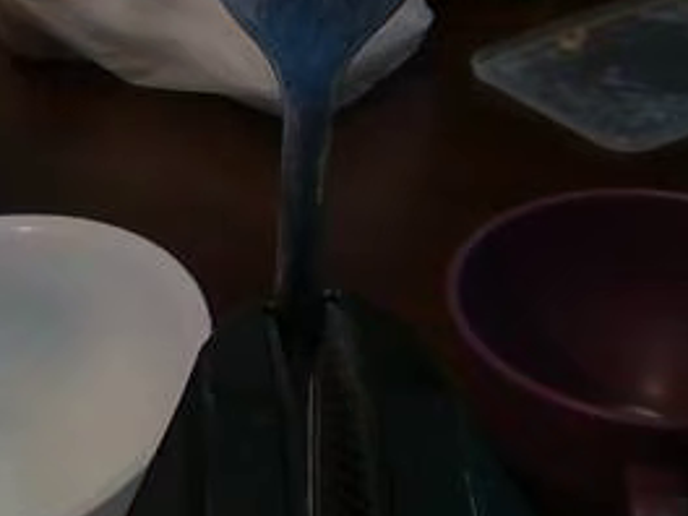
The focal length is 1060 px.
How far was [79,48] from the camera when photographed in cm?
54.8

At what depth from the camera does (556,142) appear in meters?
0.476

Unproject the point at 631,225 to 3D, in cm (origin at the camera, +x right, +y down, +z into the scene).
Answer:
(8.0, -1.0, 31.6)

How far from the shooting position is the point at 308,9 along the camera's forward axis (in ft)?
0.340

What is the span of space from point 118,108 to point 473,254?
294mm

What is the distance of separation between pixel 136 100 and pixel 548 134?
206 millimetres

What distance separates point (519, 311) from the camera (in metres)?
0.314

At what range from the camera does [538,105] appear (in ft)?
1.653

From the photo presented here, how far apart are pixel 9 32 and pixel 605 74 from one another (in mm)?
321

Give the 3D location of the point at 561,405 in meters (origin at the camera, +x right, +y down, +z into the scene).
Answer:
(0.046, 0.032, 0.245)

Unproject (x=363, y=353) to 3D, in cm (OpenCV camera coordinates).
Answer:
(0.1, 0.8, 9.1)

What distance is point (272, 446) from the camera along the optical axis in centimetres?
7.8

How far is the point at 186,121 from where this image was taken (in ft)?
1.699

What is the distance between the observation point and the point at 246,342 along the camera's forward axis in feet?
0.300

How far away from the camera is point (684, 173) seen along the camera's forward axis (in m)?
0.449

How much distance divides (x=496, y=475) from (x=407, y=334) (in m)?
0.019
